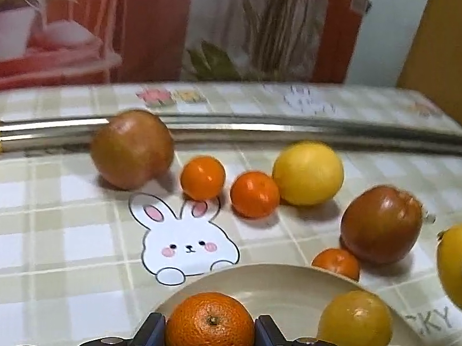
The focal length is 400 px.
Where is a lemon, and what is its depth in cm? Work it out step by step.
Position in the image: (308, 173)
Edges: (295, 144), (321, 202)
Size in the image = √((321 - 295)² + (202 - 144)²) = 64 px
Actual size ≈ 5.3 cm
Distance from the camera = focal length × actual size / size in the image = 400 × 5.3 / 64 = 33.1 cm
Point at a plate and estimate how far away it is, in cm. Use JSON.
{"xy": [296, 296], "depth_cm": 25.6}
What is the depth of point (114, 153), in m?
0.29
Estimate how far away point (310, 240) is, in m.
0.32
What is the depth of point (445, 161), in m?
0.46
